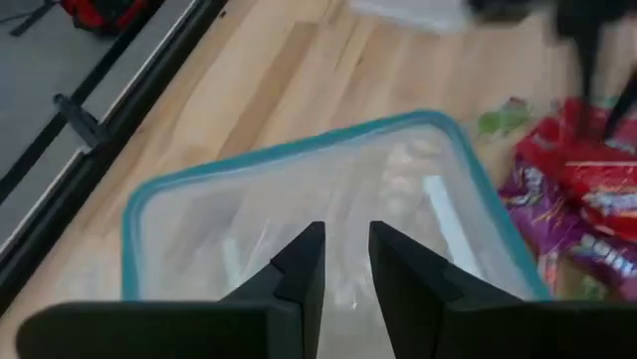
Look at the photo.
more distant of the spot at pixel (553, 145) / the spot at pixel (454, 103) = the spot at pixel (454, 103)
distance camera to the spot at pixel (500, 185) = 11.3 inches
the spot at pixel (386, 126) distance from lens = 12.8 inches
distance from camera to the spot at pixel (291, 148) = 12.5 inches
